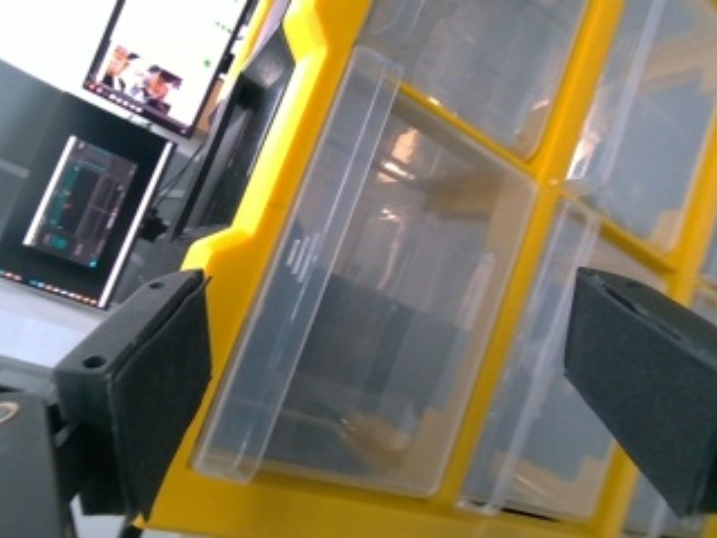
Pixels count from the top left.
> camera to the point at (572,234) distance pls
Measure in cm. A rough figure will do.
18 cm
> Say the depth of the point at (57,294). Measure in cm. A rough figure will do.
144 cm
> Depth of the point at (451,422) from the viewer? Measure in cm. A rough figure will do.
17 cm
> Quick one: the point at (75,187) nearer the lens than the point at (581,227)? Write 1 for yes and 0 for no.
0
